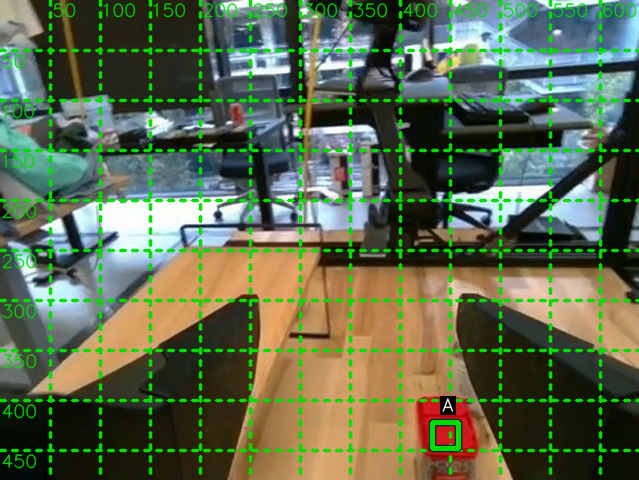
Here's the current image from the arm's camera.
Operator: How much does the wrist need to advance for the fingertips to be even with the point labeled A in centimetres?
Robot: Estimated 19.2 cm.
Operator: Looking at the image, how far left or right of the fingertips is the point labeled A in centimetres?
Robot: Approximately 10.3 cm right.
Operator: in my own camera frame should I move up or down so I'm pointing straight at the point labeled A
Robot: Looks like down.
